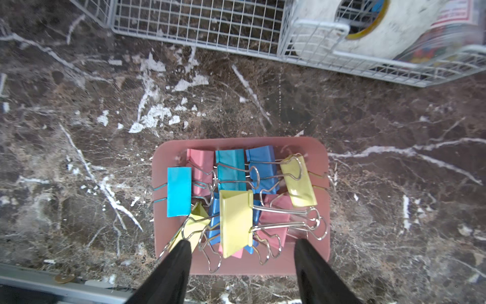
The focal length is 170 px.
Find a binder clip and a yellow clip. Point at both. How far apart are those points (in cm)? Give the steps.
Binder clip: at (230, 158), depth ≈ 19.3 cm
Yellow clip: at (235, 201), depth ≈ 15.6 cm
Offset in the image plane ≈ 3.5 cm
Depth offset = 19.3 - 15.6 = 3.7 cm
Total distance = sqrt(offset in the image plane^2 + depth offset^2) = sqrt(3.5^2 + 3.7^2) = 5.1 cm
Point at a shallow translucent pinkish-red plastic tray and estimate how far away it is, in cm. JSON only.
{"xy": [173, 156], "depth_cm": 19.5}
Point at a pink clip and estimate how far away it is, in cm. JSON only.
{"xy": [200, 157], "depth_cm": 19.4}
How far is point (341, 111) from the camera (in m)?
0.211
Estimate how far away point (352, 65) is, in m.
0.189
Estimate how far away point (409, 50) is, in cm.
16.7
